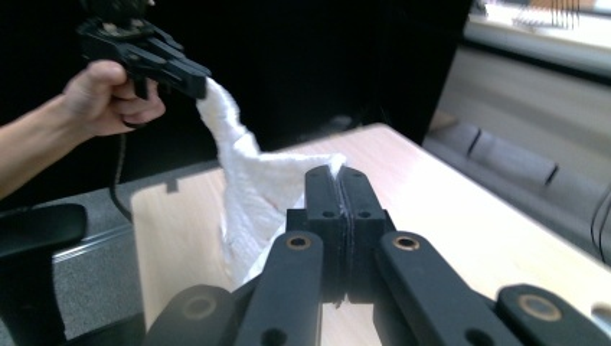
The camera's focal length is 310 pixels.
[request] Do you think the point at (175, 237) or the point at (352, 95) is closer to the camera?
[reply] Between the point at (175, 237) and the point at (352, 95), the one more in the foreground is the point at (175, 237).
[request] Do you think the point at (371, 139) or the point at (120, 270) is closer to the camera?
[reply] Between the point at (371, 139) and the point at (120, 270), the one more in the foreground is the point at (371, 139).
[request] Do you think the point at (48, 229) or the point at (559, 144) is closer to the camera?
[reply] Between the point at (48, 229) and the point at (559, 144), the one more in the foreground is the point at (48, 229).
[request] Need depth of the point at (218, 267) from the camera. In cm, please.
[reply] From the viewpoint of this photo, the point at (218, 267) is 44.1 cm away.
